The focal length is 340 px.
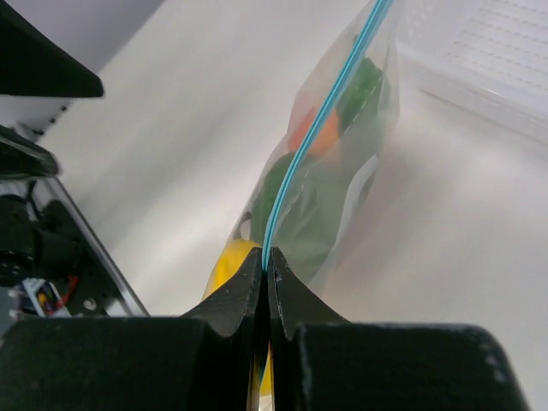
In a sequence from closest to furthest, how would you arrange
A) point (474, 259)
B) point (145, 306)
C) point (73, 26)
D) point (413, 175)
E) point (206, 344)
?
point (206, 344)
point (474, 259)
point (413, 175)
point (145, 306)
point (73, 26)

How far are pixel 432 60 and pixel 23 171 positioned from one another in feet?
0.979

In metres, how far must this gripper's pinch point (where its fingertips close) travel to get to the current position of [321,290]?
0.223

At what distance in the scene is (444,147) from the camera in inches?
13.86

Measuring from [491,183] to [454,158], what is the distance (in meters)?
0.043

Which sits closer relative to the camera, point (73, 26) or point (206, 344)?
point (206, 344)

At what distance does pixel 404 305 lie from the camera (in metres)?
0.326

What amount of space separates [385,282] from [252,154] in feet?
0.717

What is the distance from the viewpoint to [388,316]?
12.90 inches

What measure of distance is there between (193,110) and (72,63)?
26.4 cm

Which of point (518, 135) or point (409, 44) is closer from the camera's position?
point (409, 44)

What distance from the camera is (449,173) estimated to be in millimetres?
344

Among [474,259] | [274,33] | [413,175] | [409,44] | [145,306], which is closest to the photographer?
[409,44]

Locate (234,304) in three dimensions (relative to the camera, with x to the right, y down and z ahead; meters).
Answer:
(-0.010, 0.024, 0.085)

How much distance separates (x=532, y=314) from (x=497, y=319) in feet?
0.089

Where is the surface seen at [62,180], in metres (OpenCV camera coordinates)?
(-0.335, -0.044, 0.525)

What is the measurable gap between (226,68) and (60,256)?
33.6 centimetres

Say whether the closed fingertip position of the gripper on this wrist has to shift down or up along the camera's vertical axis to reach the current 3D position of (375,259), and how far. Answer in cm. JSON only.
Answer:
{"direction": "down", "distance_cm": 3.3}

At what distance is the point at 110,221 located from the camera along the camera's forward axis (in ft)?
1.547

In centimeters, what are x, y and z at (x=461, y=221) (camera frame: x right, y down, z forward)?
(18.5, 1.3, 32.9)

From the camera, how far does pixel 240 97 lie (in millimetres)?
455

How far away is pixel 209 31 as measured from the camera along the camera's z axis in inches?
19.94

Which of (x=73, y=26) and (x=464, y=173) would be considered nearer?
(x=464, y=173)

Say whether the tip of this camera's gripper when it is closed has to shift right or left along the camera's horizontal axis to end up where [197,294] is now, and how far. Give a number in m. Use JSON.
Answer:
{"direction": "left", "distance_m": 0.088}

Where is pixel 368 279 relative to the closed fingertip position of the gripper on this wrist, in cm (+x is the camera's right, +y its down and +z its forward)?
(10.1, 5.3, 19.4)

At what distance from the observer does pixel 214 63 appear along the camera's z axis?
48.6cm

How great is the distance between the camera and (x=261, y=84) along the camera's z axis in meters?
0.449
